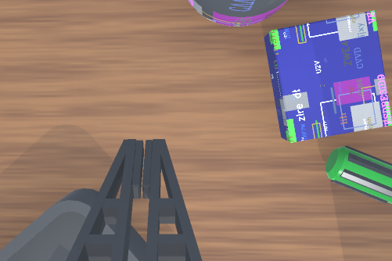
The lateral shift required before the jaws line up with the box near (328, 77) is 9.6 centimeters to the right.
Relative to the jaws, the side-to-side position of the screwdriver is 12.5 centimeters to the right.
